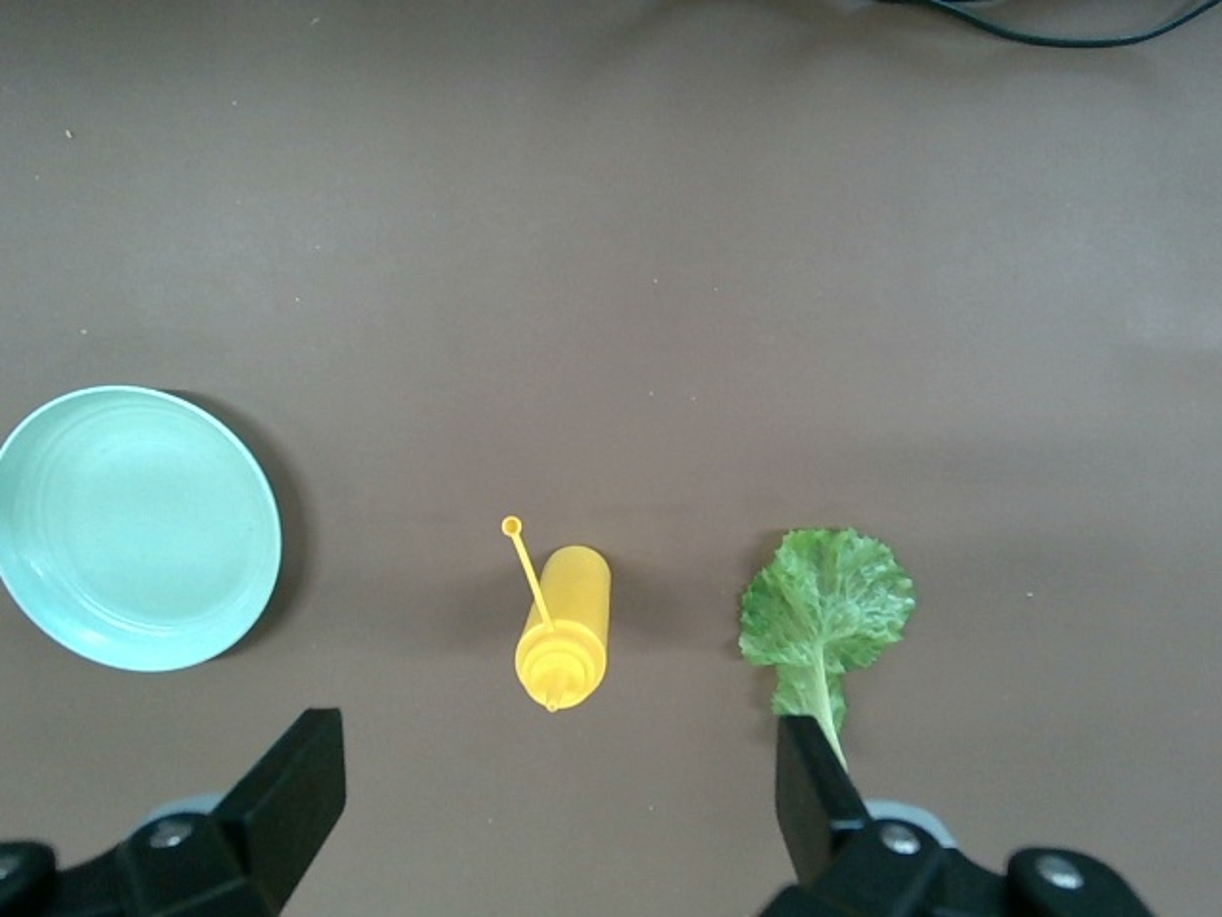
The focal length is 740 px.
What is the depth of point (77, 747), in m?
0.550
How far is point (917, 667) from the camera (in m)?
0.530
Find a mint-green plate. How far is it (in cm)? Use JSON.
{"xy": [138, 511], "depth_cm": 51.4}
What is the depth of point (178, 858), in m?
0.100
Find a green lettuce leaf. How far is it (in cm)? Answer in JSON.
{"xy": [829, 602], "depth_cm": 50.2}
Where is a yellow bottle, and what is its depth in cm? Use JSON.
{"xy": [562, 648], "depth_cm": 37.2}
